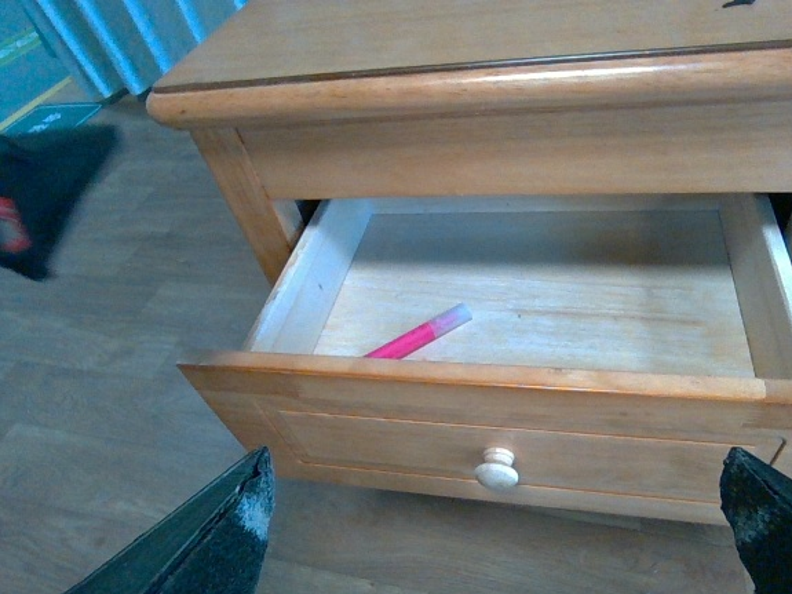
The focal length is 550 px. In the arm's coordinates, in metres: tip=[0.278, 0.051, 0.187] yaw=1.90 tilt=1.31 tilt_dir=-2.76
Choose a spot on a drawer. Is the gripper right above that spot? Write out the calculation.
Drawer: pixel (522, 392)
Going straight down, the gripper lands: below the picture
Error right in the picture ~ 0.010 m
Error up in the picture ~ 0.120 m
Picture right, in the arm's axes = (cos(yaw), sin(yaw)) = (cos(1.90), sin(1.90)) = (-0.323, 0.946)
Picture up, in the arm's axes = (-sin(yaw), cos(yaw)) = (-0.946, -0.323)
Move = error right * picture right + error up * picture up = 0.010 * (-0.323, 0.946) + 0.120 * (-0.946, -0.323) = (-0.117, -0.029) m
New position = tip + move = (0.278, 0.051) + (-0.117, -0.029) = (0.161, 0.022) m
Length of the move = sqrt((-0.117)**2 + (-0.029)**2) = 0.121 m
Lined up (within 0.02 m)? 0.121 >= 0.02, so no
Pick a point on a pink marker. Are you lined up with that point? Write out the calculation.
Pink marker: pixel (416, 334)
Going straight down, the gripper lands: below the picture
Error right in the picture ~ -0.065 m
Error up in the picture ~ 0.253 m
Picture right, in the arm's axes = (cos(yaw), sin(yaw)) = (cos(1.90), sin(1.90)) = (-0.323, 0.946)
Picture up, in the arm's axes = (-sin(yaw), cos(yaw)) = (-0.946, -0.323)
Move = error right * picture right + error up * picture up = -0.065 * (-0.323, 0.946) + 0.253 * (-0.946, -0.323) = (-0.218, -0.143) m
New position = tip + move = (0.278, 0.051) + (-0.218, -0.143) = (0.060, -0.092) m
Length of the move = sqrt((-0.218)**2 + (-0.143)**2) = 0.261 m
Lined up (within 0.02 m)? 0.261 >= 0.02, so no
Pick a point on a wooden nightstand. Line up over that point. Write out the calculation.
Wooden nightstand: pixel (522, 35)
Going straight down, the gripper lands: below the picture
Error right in the picture ~ 0.035 m
Error up in the picture ~ 0.300 m
Picture right, in the arm's axes = (cos(yaw), sin(yaw)) = (cos(1.90), sin(1.90)) = (-0.323, 0.946)
Picture up, in the arm's axes = (-sin(yaw), cos(yaw)) = (-0.946, -0.323)
Move = error right * picture right + error up * picture up = 0.035 * (-0.323, 0.946) + 0.300 * (-0.946, -0.323) = (-0.295, -0.064) m
New position = tip + move = (0.278, 0.051) + (-0.295, -0.064) = (-0.017, -0.013) m
Length of the move = sqrt((-0.295)**2 + (-0.064)**2) = 0.302 m
Lined up to begin with (within 0.02 m)? 0.302 >= 0.02, so no
